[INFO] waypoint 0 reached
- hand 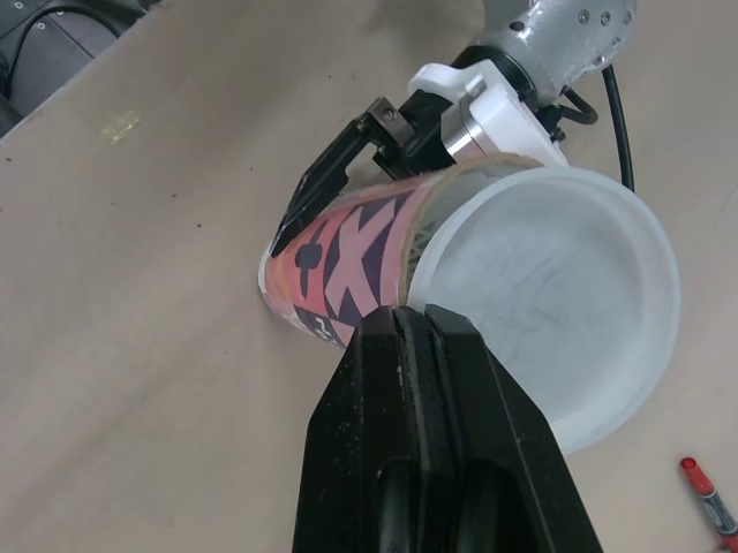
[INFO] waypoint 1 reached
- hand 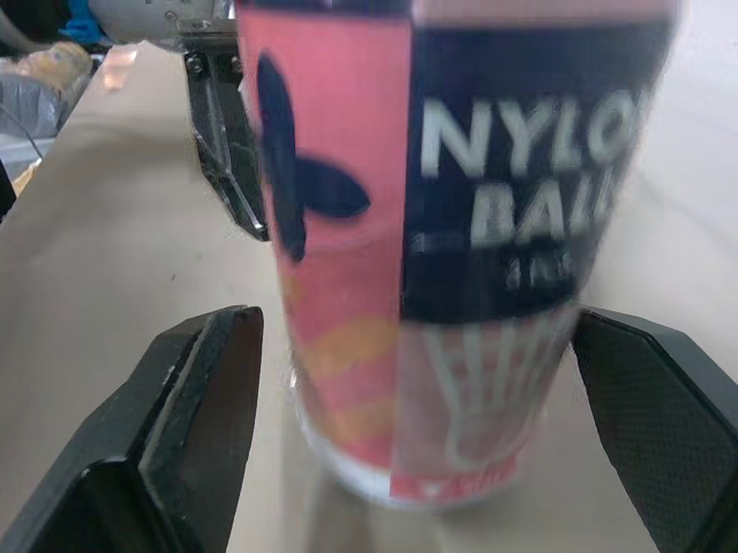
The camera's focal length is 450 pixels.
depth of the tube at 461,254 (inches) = 2.5
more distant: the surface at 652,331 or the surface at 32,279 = surface at 32,279
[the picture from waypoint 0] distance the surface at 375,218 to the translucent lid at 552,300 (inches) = 2.1
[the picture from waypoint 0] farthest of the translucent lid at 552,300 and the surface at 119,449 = surface at 119,449
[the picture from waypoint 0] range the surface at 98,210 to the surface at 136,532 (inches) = 6.4
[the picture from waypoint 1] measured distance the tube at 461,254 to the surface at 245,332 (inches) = 1.6
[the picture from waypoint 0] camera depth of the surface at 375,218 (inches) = 4.9
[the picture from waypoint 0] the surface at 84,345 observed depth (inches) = 8.4
